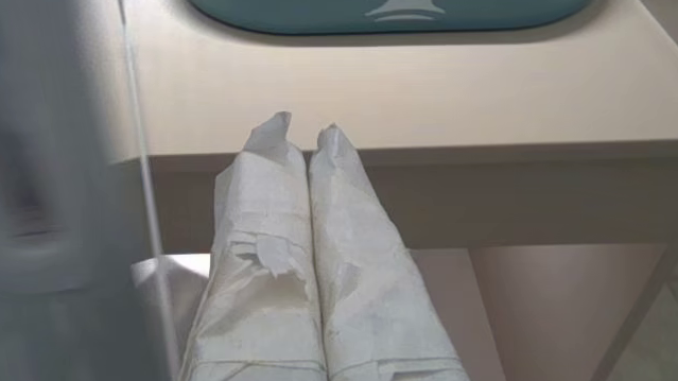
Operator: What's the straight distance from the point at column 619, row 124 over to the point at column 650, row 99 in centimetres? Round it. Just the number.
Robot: 4
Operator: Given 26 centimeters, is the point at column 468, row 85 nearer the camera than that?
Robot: nope
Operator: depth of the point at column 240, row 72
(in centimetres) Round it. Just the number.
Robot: 49
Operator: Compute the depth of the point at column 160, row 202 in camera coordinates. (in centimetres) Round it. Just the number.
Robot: 44
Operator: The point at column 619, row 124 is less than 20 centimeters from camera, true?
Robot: nope
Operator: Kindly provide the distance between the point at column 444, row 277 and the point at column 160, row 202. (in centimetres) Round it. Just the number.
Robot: 64
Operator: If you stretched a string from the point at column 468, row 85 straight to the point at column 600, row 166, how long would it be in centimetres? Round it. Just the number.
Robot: 10
